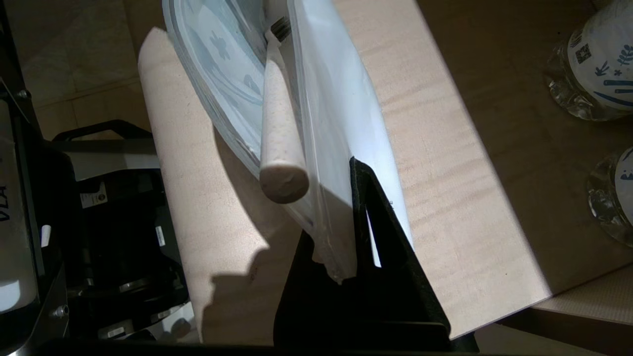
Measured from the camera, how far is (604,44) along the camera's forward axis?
190 millimetres

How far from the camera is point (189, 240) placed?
0.612 ft

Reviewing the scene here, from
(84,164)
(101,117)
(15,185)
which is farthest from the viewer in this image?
(101,117)

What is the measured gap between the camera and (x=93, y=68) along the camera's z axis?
3.124 feet

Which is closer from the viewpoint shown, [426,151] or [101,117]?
[426,151]

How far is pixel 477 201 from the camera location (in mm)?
206

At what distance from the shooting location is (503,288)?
0.631ft

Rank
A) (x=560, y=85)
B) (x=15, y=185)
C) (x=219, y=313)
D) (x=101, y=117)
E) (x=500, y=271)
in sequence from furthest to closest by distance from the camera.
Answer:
(x=101, y=117) → (x=15, y=185) → (x=560, y=85) → (x=500, y=271) → (x=219, y=313)

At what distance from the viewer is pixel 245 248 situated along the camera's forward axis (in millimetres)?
182

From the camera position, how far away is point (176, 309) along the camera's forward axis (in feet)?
2.110

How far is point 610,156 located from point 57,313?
442mm

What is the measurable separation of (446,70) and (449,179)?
0.081m

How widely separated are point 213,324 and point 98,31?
45.81 inches

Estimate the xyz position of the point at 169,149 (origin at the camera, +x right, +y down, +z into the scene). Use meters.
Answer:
(-0.094, -0.018, 0.200)

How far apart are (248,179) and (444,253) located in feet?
0.417

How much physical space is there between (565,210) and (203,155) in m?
0.238

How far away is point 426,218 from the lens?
19.9 centimetres

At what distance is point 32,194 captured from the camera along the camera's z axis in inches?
11.29

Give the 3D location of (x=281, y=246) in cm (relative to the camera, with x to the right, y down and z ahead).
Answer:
(-2.2, 3.9, 18.3)

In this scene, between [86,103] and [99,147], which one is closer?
[99,147]

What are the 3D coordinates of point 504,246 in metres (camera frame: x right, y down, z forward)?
(0.116, 0.043, 0.200)

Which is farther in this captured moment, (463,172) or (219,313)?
(463,172)

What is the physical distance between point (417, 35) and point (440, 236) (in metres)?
0.145
